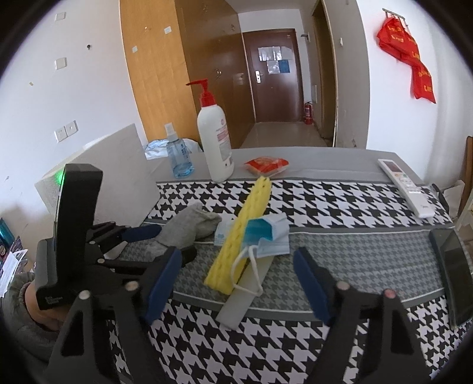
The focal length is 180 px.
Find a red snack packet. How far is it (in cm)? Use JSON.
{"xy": [265, 164], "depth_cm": 33.8}
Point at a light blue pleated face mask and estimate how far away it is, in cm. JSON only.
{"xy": [265, 236], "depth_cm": 13.8}
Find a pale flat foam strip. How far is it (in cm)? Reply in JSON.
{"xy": [244, 295], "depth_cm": 16.1}
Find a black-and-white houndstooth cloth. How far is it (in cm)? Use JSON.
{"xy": [340, 200], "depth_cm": 25.8}
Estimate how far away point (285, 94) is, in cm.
310.8
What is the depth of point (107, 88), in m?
0.948
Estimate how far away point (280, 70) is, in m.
2.807
